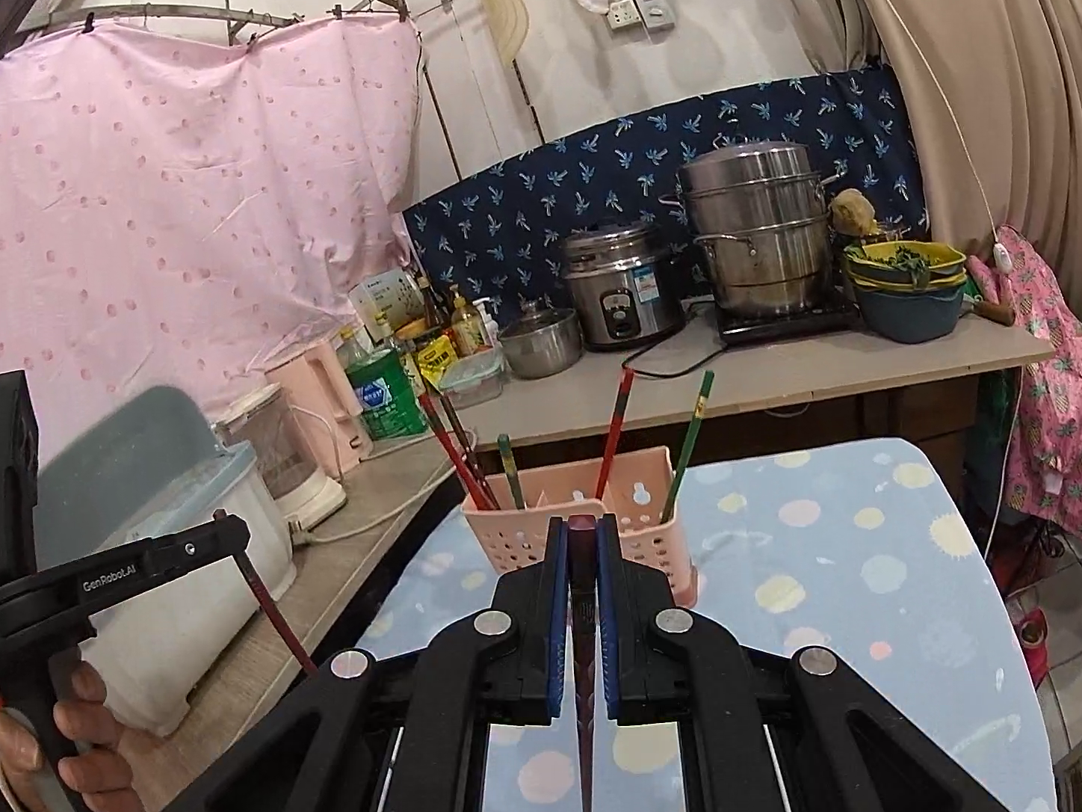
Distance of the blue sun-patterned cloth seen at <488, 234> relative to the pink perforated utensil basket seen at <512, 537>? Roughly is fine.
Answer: 1.07m
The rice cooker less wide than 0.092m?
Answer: nope
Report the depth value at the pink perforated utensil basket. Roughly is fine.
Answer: 0.39m
